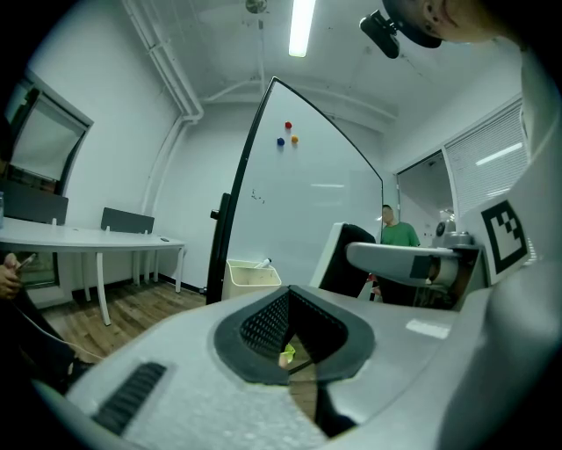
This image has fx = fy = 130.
1. Of the surface at <268, 295> and the surface at <166, 257>, which lies nearer to the camera? Reply in plain English.
The nearer one is the surface at <268, 295>.
2. Of the surface at <284, 134> and the surface at <399, 148>, which lies nearer to the camera? Reply in plain English.
The nearer one is the surface at <284, 134>.
3. Of the surface at <356, 233> and the surface at <234, 103>, which lies nearer to the camera? Reply in plain English.
The nearer one is the surface at <356, 233>.
